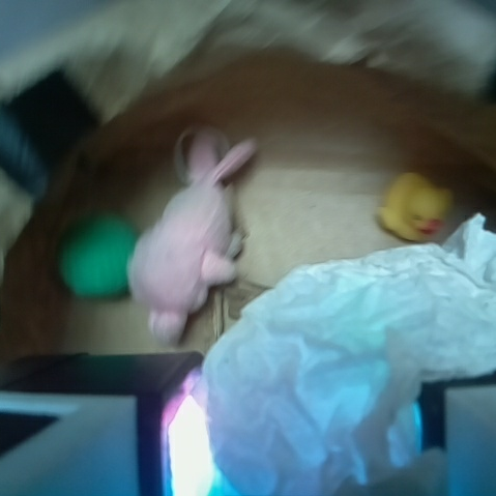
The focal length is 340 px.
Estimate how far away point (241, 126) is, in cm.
17.9
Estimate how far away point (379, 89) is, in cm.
15.3
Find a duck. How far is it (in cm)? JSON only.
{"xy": [413, 211], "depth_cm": 16.2}
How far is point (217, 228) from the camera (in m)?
0.160
